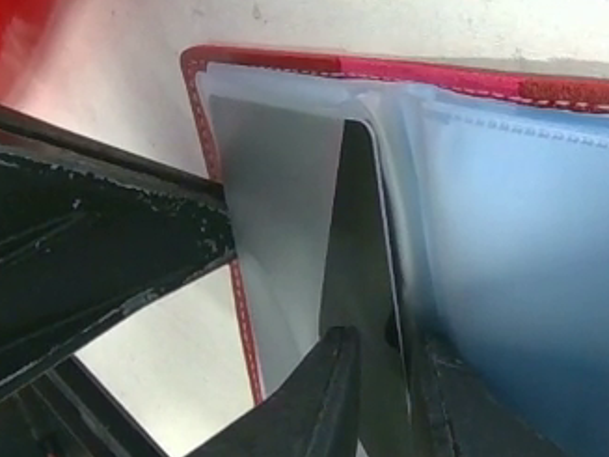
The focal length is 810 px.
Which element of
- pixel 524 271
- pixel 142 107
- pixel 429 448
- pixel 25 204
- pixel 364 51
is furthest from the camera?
pixel 142 107

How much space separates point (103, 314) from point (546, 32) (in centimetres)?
11.1

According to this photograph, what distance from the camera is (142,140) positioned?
0.233 meters

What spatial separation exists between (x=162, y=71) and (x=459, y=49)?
0.343 ft

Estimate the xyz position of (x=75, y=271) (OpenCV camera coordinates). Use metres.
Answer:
(-0.047, 0.009, 0.173)

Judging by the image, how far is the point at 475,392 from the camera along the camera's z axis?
4.18 inches

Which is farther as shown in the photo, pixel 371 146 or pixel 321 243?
pixel 321 243

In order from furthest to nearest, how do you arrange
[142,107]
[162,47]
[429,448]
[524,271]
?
[142,107] → [162,47] → [524,271] → [429,448]

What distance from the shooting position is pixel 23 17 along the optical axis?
278 mm

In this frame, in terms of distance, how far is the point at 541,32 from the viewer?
106mm

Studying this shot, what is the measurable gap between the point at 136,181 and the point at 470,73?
81mm

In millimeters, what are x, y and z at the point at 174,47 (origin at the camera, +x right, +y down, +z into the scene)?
(-30, -43, 197)

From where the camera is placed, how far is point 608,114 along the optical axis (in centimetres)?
9.8

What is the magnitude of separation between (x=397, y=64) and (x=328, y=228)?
1.37 inches

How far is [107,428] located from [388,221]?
0.286m

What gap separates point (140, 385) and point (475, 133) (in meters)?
0.243

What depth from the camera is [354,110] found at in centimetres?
13.4

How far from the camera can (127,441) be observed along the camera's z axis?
36.9 cm

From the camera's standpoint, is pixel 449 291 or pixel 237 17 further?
pixel 237 17

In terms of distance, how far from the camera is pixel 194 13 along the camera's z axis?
0.182m

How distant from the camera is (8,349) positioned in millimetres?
171

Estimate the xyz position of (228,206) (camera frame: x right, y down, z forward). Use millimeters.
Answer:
(-16, -5, 183)

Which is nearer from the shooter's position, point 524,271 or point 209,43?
point 524,271
